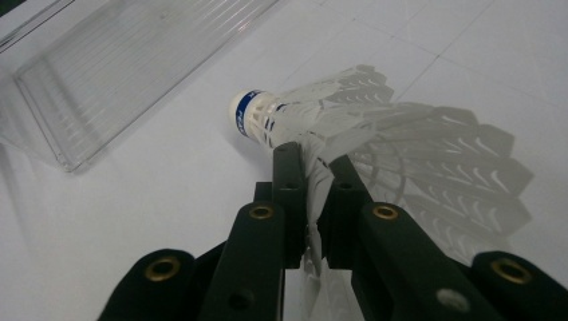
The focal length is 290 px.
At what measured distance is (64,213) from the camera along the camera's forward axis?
0.17 meters

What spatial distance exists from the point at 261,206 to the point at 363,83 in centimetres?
11.4

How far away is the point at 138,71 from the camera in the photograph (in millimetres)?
214

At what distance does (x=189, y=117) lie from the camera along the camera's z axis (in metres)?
0.18

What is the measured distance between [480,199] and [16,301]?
228mm

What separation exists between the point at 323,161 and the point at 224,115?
10.0cm

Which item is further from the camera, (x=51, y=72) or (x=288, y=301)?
(x=51, y=72)

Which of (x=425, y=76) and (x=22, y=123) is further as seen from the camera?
(x=22, y=123)

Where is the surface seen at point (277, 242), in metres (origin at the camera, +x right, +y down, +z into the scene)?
(-0.001, 0.017, 0.061)

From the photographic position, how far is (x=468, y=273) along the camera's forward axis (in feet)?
0.19

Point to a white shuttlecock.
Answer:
[315, 123]

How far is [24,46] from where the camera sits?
0.900 feet

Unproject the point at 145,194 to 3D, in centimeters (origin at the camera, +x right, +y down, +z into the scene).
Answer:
(-7.9, 2.0, 16.5)

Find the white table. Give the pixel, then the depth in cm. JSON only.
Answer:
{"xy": [121, 221], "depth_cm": 16.1}

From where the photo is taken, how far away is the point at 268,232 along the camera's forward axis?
6.5 centimetres

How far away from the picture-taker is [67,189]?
18.1 centimetres

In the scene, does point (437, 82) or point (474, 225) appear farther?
point (437, 82)

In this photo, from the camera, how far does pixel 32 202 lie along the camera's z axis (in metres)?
0.18

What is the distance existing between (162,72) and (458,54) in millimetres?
189
